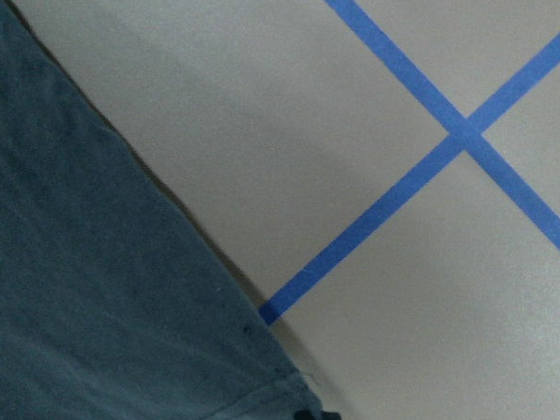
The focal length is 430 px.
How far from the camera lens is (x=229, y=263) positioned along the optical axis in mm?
217

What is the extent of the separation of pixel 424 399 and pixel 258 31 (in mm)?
197

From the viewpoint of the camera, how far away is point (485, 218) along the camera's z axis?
0.20 meters

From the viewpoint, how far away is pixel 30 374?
8.60 inches

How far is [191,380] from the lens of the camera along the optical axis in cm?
20.4

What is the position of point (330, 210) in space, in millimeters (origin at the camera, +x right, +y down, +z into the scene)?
(25, 0, 211)

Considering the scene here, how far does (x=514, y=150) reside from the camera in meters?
0.20

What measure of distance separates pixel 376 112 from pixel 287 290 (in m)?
0.10

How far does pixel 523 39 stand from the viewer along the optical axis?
0.20m

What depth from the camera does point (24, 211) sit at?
21.8 centimetres

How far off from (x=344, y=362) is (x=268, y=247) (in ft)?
0.22

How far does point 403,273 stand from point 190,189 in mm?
112

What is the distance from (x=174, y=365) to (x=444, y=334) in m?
0.13

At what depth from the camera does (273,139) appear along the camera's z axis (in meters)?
0.21

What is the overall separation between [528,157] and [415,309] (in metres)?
0.09

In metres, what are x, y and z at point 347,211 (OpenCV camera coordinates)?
(0.033, 0.001, 0.211)

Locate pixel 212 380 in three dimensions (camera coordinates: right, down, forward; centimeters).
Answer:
(-3.1, 7.9, 20.2)

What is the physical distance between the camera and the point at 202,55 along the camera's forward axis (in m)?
0.21
